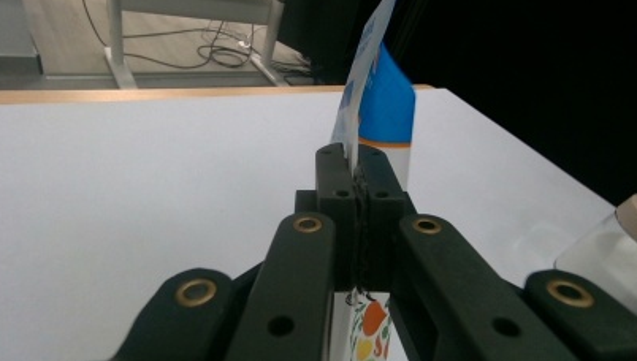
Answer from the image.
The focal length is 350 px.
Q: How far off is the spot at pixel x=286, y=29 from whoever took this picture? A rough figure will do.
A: ~208cm
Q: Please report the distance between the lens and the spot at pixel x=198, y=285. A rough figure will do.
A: ~6cm
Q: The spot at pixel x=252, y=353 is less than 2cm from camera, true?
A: nope
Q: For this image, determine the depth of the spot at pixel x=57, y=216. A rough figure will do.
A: ~21cm
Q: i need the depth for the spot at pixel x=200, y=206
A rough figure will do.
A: ~25cm
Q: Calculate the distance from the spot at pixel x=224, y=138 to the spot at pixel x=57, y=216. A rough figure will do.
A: ~15cm
